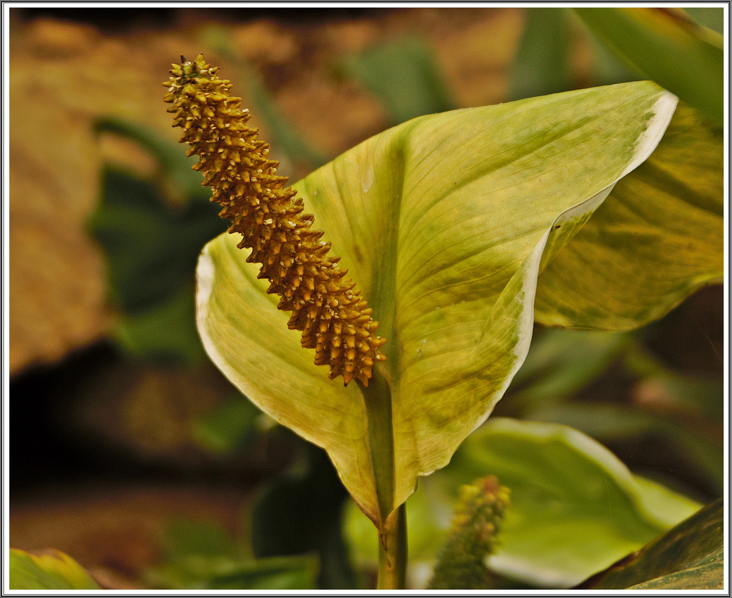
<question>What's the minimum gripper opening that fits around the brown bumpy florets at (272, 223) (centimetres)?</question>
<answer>1.4 cm</answer>
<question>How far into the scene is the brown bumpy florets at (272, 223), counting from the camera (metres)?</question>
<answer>0.145 m</answer>
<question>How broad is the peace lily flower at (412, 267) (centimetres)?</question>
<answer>9.0 cm</answer>
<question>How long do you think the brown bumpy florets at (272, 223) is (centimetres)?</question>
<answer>7.1 cm</answer>
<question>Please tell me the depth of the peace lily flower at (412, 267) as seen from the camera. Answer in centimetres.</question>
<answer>15.6 cm</answer>
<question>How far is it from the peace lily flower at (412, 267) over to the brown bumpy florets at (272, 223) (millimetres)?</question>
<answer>31 mm</answer>
